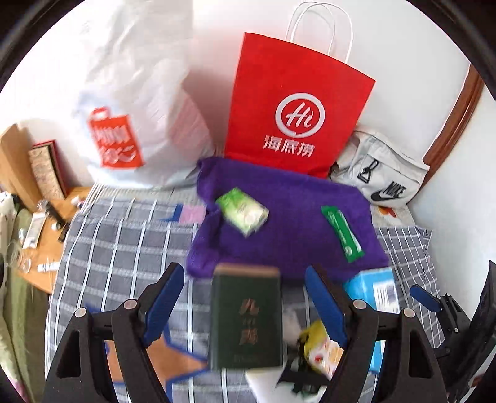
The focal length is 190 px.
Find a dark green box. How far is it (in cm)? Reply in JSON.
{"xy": [246, 316], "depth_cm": 17.9}
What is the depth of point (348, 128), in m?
0.29
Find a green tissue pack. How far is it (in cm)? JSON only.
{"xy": [243, 210], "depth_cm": 29.4}
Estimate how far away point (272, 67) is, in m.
0.21
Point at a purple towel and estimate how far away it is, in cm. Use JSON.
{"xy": [288, 217], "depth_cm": 33.9}
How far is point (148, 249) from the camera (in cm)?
25.7
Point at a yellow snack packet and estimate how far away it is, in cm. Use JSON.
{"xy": [319, 350], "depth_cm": 18.0}
